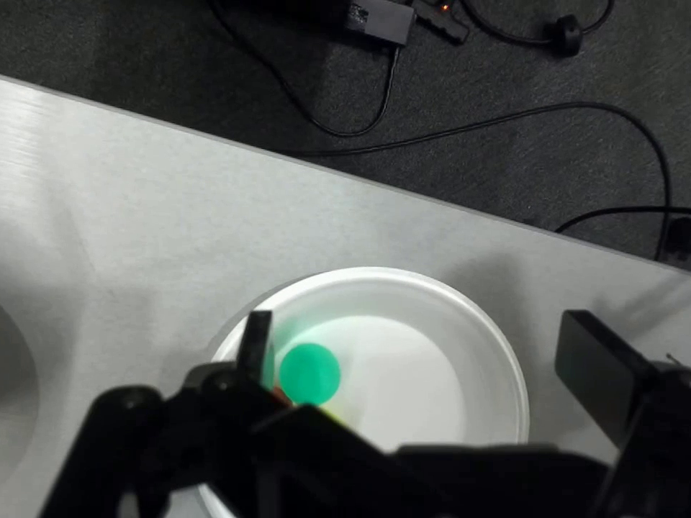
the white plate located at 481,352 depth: 14.0 in.
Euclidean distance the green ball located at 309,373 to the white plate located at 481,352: 4.6 in.
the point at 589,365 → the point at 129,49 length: 40.5 in.
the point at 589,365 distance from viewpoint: 5.7 in.
